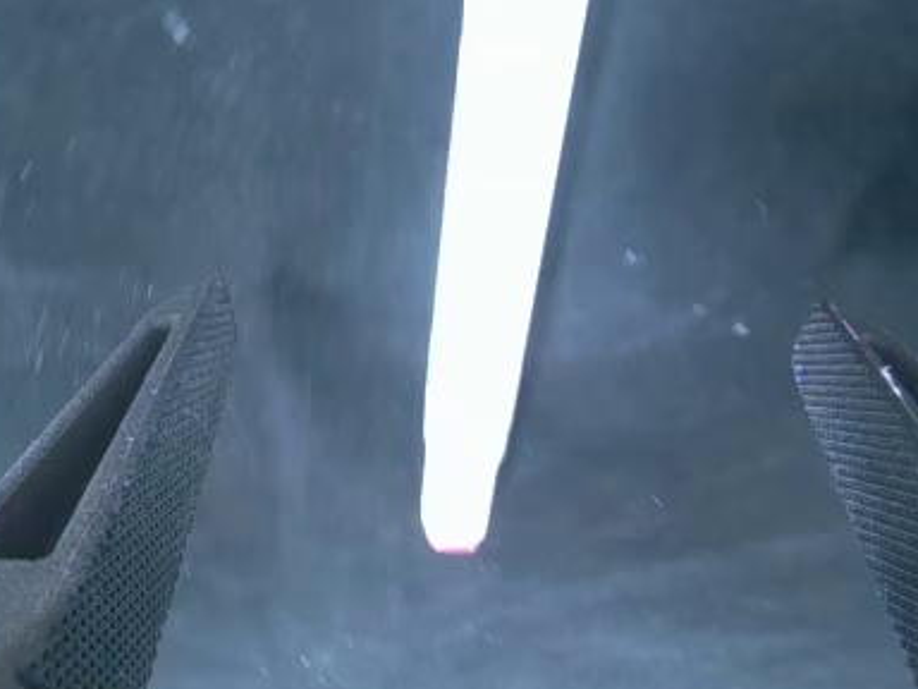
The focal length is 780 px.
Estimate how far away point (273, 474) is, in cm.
17.0
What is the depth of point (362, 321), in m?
0.144
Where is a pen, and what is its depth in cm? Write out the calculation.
Location: (503, 233)
Endpoints: (441, 229), (558, 241)
Size in pixels = sqrt((558 - 441)^2 + (241 - 229)^2) = 118 px
Actual size: about 2.0 cm
Distance = focal length * actual size / size in pixels = 780 * 2.0 / 118 = 13.2 cm
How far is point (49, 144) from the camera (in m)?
0.123
